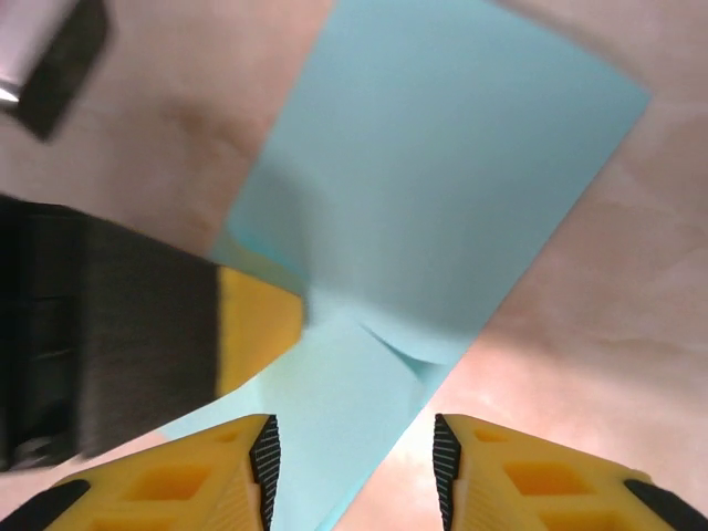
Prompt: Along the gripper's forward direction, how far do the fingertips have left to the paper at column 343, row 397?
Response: I'd say 4.9cm.

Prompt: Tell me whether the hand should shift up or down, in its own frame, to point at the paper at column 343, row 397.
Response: Go down.

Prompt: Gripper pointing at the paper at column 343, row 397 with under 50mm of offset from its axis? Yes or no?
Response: yes

